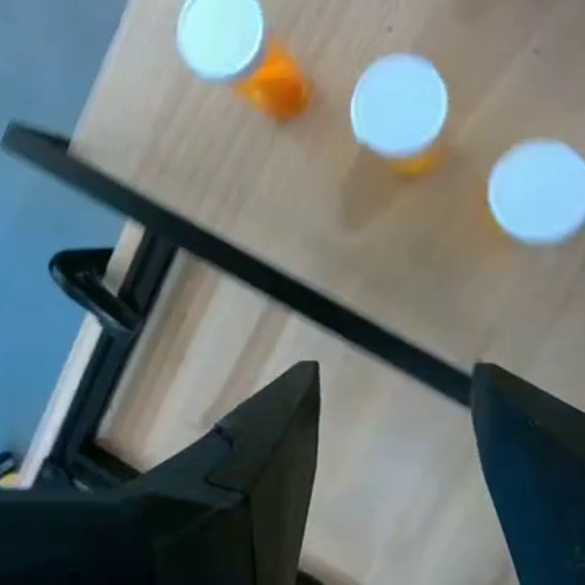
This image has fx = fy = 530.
Prompt: If the white cap at (398, 99) were turned to face toward the yellow bottle at (229, 49), which way would it face in the image, right or left?
Response: left

Prompt: If the photo were cut along a vertical line running between the white cap at (398, 99) and the yellow bottle at (229, 49), which piece would hold the yellow bottle at (229, 49), the left or right one?
Response: left

